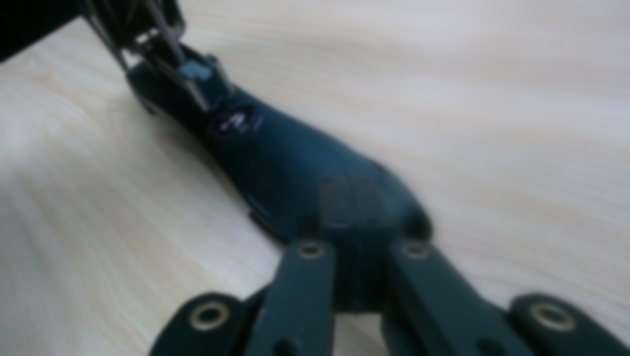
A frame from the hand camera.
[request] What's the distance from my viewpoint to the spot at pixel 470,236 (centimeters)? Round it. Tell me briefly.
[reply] About 11 centimeters.
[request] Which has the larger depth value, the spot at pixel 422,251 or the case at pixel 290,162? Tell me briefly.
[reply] The case at pixel 290,162 sits farther back.
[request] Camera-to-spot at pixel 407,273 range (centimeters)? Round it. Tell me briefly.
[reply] The spot at pixel 407,273 sits about 6 centimeters away.
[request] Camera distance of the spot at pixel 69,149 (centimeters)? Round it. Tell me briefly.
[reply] 22 centimeters.
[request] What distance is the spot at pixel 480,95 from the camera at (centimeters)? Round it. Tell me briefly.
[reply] It's roughly 16 centimeters from the lens.
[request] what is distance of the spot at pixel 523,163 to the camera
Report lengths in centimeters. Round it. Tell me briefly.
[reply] Roughly 13 centimeters.
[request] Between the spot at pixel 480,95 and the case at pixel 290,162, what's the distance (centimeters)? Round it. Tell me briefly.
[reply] Roughly 10 centimeters in a straight line.
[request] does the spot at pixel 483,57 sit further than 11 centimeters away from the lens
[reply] Yes.
